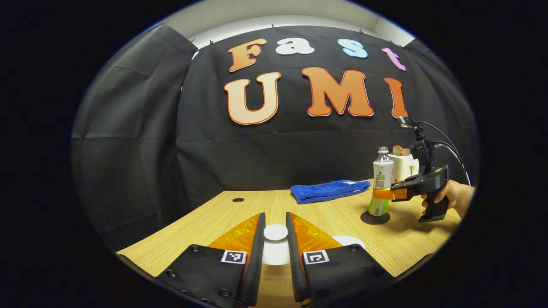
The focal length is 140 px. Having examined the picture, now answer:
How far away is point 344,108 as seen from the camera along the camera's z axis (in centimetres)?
61.4

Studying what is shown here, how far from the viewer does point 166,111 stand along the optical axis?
0.530 meters

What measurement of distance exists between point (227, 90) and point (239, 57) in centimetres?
31.9

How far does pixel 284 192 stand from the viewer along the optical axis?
2.307ft

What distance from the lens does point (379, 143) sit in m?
0.608

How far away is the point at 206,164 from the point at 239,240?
0.758 meters

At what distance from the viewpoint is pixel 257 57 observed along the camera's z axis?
652 mm

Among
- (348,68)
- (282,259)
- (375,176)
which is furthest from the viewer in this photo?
(348,68)

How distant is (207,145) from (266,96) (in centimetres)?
46.0

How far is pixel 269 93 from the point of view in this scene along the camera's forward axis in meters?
0.673

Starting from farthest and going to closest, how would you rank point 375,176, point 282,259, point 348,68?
point 348,68 → point 375,176 → point 282,259

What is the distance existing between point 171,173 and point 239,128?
47.6 centimetres

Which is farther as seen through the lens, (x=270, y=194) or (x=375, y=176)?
(x=270, y=194)

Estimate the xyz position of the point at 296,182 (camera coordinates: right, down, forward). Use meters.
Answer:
(0.117, 0.160, 0.722)

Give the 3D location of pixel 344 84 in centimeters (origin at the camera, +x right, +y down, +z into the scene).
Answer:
(38.8, -45.5, 58.6)

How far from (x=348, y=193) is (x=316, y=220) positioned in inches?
10.07

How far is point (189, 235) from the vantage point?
0.276m

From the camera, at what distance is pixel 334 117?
2.084ft

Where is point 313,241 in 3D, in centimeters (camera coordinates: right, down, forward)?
(3.0, 7.3, 8.2)

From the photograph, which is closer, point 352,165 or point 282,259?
point 282,259

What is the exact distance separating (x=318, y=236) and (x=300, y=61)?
896mm

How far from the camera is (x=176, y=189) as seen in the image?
592mm

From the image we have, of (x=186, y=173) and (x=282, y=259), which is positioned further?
(x=186, y=173)
